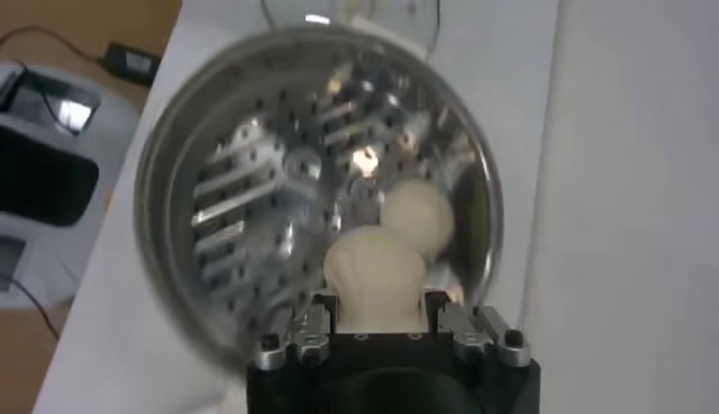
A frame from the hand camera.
The spot at (555, 287) lies at roughly 56 centimeters from the camera.
In this image, the depth of the spot at (26, 367) is roughly 102 centimeters.
Measured point to point, the spot at (149, 43) and the spot at (190, 306) are 124 centimeters apart.
Looking through the camera, the spot at (190, 306) is about 30 centimeters away.
The spot at (149, 43) has a depth from the camera of 121 centimeters.
A string stretched from the spot at (675, 376) to the spot at (224, 126) would measure 74 centimeters.
Comparing the spot at (679, 153) with the spot at (224, 126), the nearer to the camera is the spot at (224, 126).
